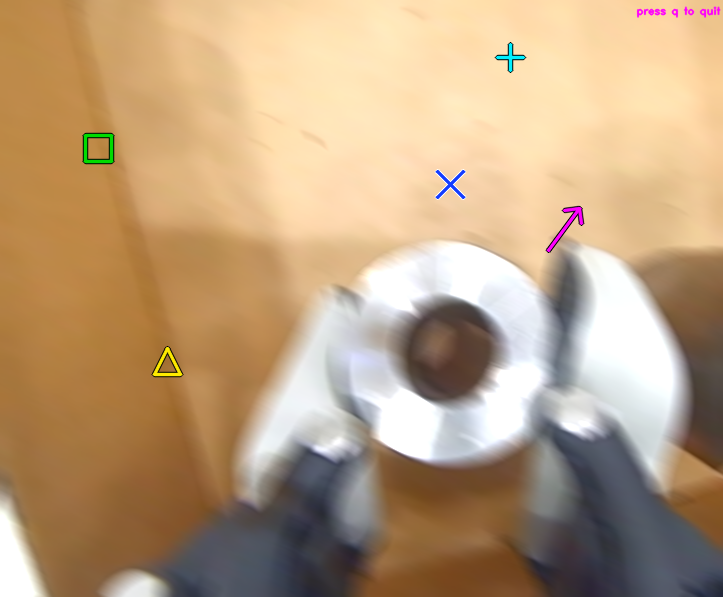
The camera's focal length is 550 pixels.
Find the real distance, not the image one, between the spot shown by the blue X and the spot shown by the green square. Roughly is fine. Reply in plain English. The segment joining the spot shown by the blue X and the spot shown by the green square has a length of 9 cm.
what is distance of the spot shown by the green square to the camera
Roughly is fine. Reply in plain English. From where the picture was taken, the spot shown by the green square is about 15 cm away.
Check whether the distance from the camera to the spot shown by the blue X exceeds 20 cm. Nope
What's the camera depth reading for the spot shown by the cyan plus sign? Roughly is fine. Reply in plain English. By my estimate, the spot shown by the cyan plus sign is 14 cm from the camera.
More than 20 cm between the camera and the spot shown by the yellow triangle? Nope
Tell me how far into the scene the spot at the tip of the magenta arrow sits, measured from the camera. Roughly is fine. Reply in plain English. Looking through the camera, the spot at the tip of the magenta arrow is about 14 cm away.
